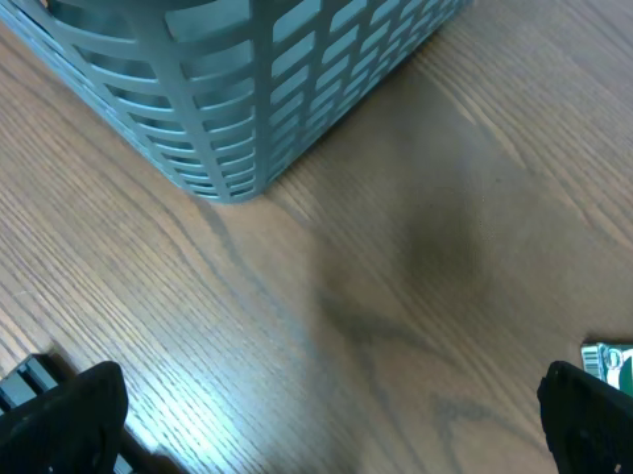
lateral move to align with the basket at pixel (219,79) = 0.041 m left.
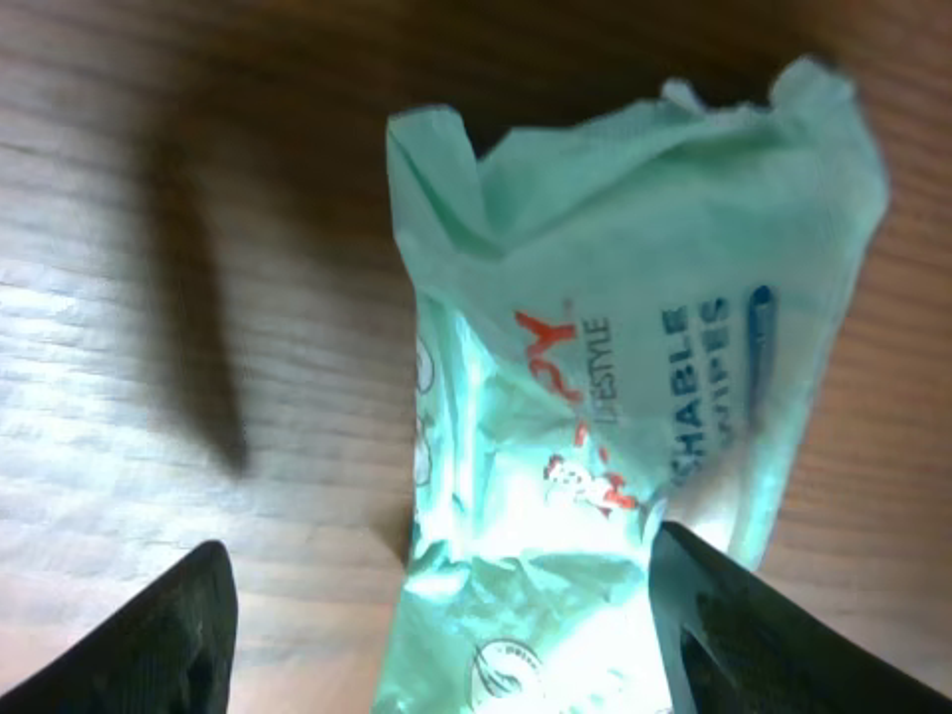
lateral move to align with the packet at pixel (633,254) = 0.030 m right.
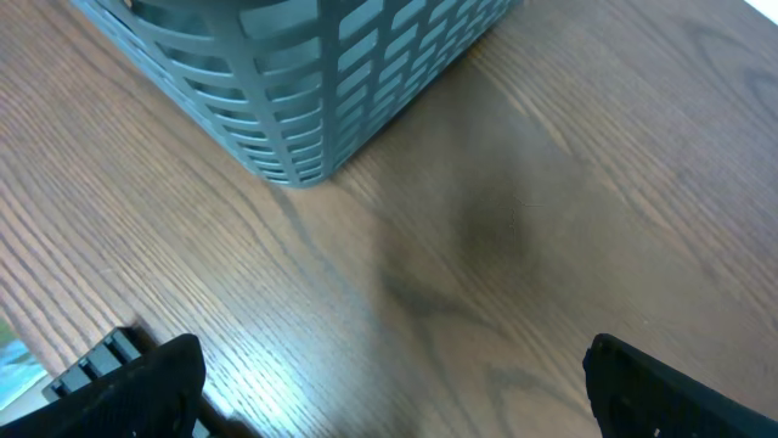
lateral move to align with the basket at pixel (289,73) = 0.041 m left.
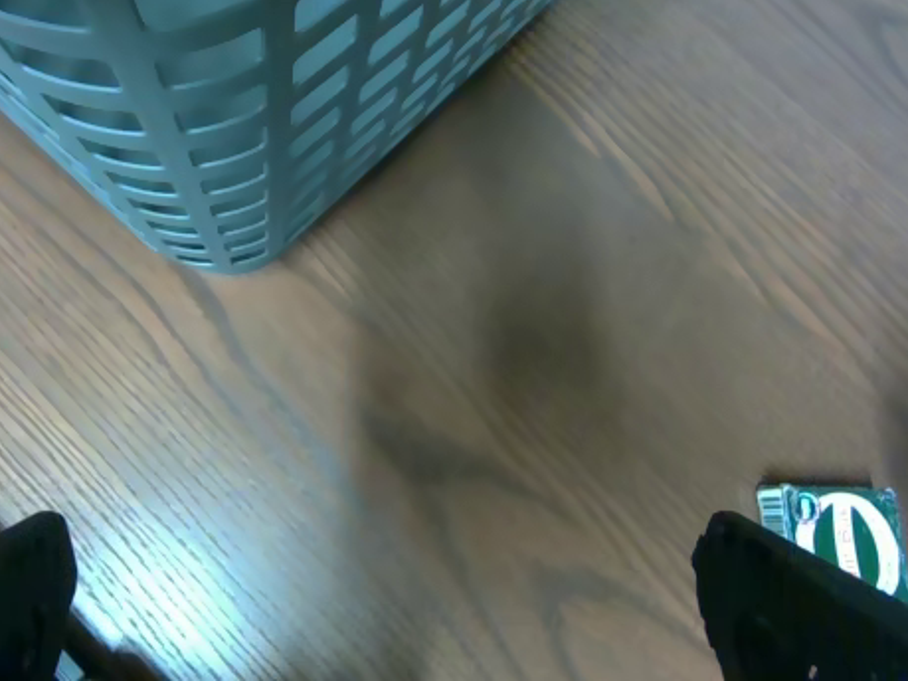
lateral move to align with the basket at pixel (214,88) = 0.041 m left.
